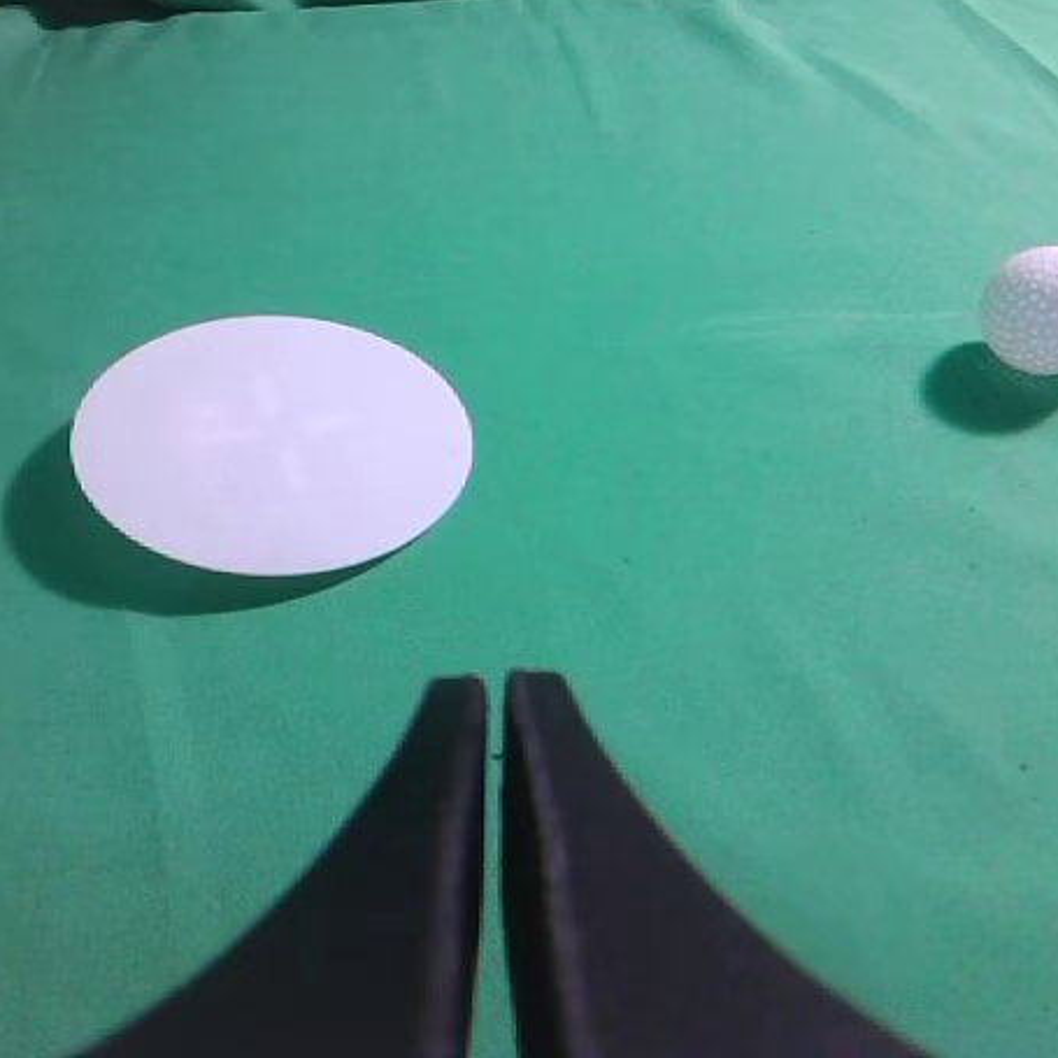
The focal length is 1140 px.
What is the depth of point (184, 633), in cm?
30.0
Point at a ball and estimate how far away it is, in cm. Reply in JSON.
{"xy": [1049, 310], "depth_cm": 35.2}
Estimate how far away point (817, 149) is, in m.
0.512
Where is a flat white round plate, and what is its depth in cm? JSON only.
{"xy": [275, 445], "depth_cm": 35.0}
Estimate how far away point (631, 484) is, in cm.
34.2
